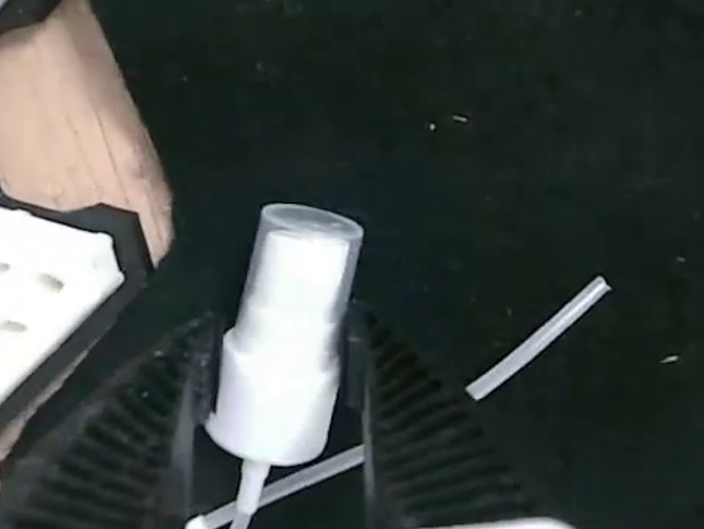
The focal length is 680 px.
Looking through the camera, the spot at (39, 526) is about 8 centimeters away.
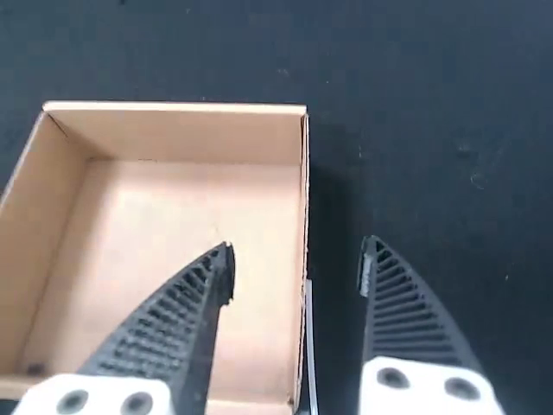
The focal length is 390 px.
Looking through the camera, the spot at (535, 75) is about 27 centimeters away.
